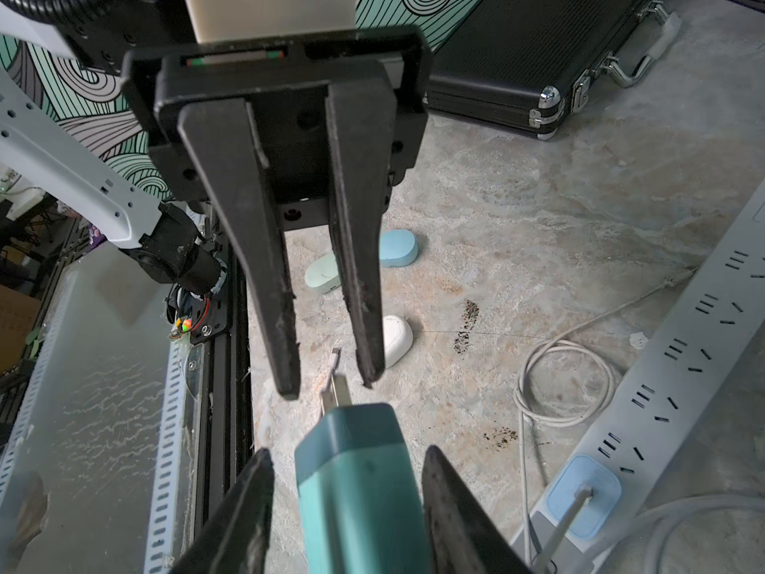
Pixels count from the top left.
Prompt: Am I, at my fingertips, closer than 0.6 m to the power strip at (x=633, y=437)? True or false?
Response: True

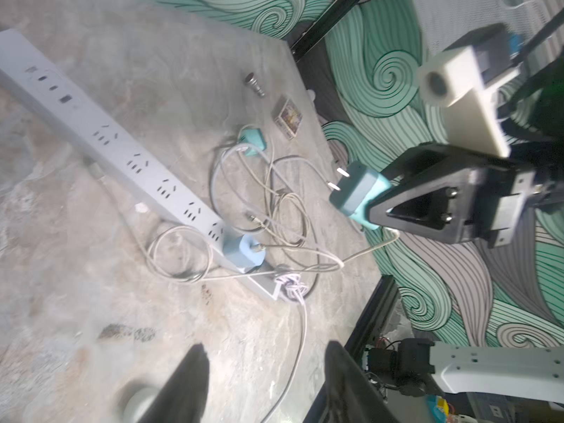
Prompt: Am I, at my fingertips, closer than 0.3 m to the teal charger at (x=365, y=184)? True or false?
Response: True

